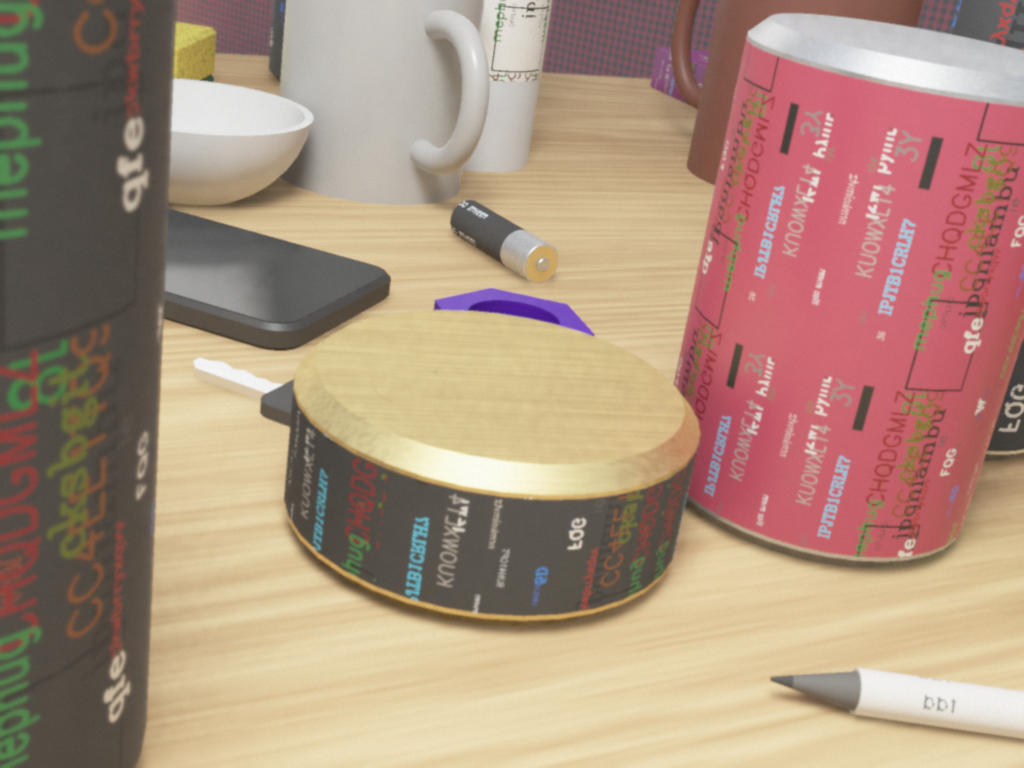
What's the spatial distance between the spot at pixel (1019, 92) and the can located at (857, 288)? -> approximately 4.7 centimeters
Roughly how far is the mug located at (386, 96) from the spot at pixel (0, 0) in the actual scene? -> approximately 36.8 centimeters
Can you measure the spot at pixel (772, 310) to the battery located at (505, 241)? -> approximately 18.3 centimeters
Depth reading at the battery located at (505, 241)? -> approximately 44.3 centimeters
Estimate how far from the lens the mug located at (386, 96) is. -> approximately 48.4 centimeters
